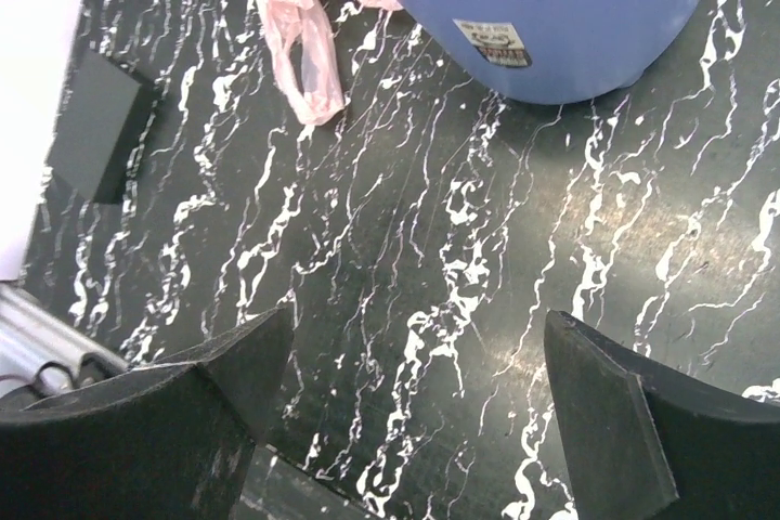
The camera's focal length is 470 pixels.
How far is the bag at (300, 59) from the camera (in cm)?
47.7
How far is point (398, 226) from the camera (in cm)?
46.6
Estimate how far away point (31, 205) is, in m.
0.65
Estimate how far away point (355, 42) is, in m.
0.47
